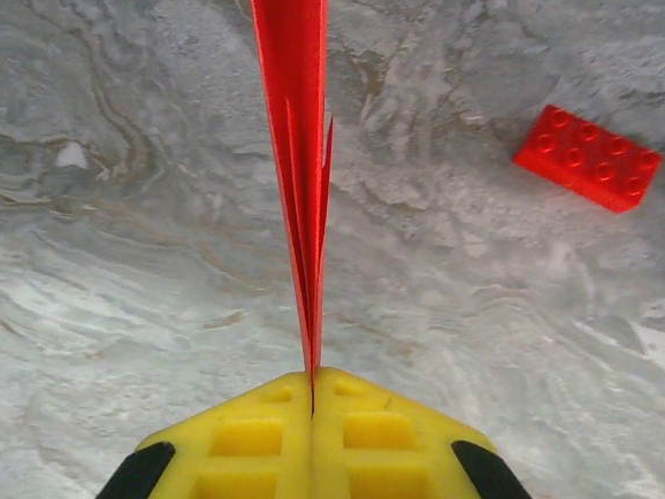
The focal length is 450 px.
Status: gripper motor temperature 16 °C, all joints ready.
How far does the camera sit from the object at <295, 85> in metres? 0.087 meters
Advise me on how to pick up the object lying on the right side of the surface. Grip it across its narrow sides.
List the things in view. Yellow gripper fingers, folded red item, red toy brick, marbled surface
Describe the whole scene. Yellow gripper fingers at the bottom of the view hold a thin, pointed red item made of folded sheets. Below is a grey marbled surface with a studded red toy brick lying on the right.
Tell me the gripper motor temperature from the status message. The gripper motor temperature is 16 °C.
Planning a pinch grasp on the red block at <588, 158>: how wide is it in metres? 0.036 meters
